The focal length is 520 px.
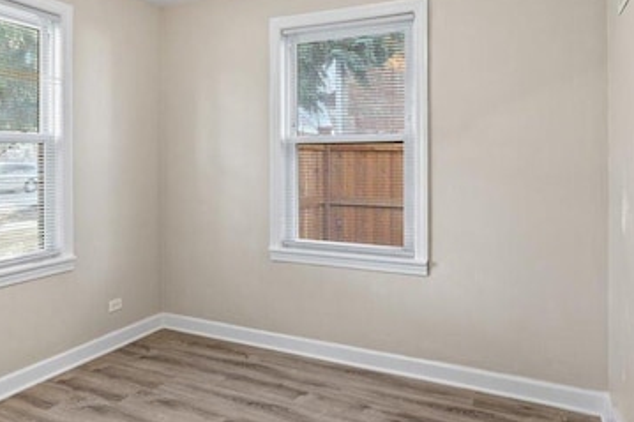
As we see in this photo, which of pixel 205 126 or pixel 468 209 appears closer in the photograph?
pixel 468 209

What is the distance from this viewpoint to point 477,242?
327 centimetres

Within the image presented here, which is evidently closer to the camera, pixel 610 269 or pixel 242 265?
pixel 610 269

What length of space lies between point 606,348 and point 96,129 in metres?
3.27

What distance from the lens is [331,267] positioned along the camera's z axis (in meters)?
3.65

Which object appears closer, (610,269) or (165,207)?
(610,269)

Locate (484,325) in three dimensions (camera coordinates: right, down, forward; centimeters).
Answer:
(94, 65, 330)

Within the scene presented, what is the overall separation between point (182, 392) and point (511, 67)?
104 inches

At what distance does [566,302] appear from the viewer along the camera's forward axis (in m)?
3.12

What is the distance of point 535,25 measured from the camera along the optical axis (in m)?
3.03

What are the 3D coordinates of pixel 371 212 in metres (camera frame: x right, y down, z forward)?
(0.34, 0.00, 3.60)

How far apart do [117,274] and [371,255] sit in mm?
1810

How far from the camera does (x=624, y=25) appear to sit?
94.9 inches

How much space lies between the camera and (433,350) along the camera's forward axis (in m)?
3.43

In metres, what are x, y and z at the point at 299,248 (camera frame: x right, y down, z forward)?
(-0.14, 0.26, 3.78)

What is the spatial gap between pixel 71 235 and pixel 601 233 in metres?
3.07

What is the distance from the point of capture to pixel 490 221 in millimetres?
3229

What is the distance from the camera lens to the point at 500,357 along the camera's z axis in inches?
129

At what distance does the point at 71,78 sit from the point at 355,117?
1.89 m

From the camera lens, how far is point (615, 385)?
283 cm

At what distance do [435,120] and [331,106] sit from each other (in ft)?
2.32
